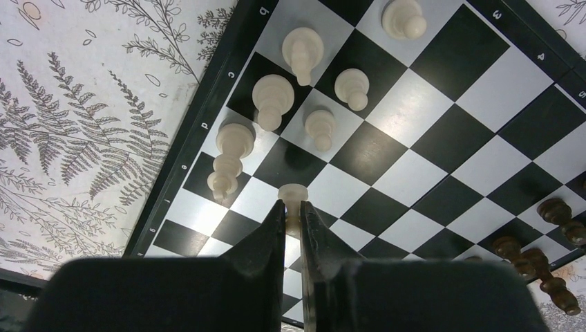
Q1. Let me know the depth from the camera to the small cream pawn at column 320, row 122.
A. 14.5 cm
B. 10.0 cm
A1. A

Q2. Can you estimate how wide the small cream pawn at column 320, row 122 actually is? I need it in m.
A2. 0.014 m

